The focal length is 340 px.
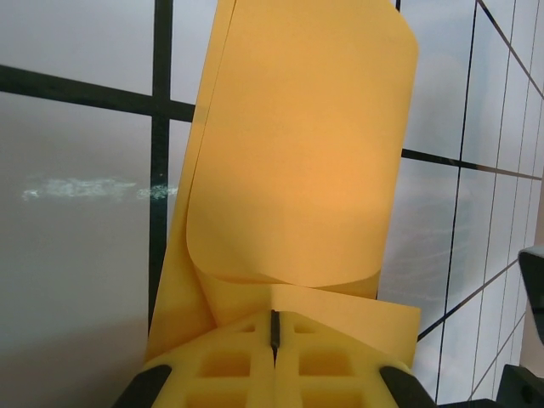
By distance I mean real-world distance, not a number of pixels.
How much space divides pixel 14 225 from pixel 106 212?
0.014 metres

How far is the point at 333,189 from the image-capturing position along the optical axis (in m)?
0.113

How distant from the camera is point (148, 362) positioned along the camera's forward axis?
6.7cm

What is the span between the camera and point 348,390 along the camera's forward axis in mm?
58

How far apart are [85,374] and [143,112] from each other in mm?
51

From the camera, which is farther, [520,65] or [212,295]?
[520,65]

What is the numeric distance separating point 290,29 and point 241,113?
29 millimetres

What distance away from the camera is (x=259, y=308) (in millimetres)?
94

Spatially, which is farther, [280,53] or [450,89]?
[450,89]

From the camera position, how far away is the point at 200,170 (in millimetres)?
76

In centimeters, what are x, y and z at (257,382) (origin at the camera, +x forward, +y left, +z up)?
(5.9, 0.2, -3.1)

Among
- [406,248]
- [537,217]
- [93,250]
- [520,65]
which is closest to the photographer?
[93,250]

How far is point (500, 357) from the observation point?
0.385 meters

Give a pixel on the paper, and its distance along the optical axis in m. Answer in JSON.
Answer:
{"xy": [297, 153], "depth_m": 0.099}

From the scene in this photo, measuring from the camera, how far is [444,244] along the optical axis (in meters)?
0.204

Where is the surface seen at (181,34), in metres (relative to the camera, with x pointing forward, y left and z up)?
(0.070, 0.019, 0.036)

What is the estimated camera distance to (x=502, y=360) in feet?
1.315
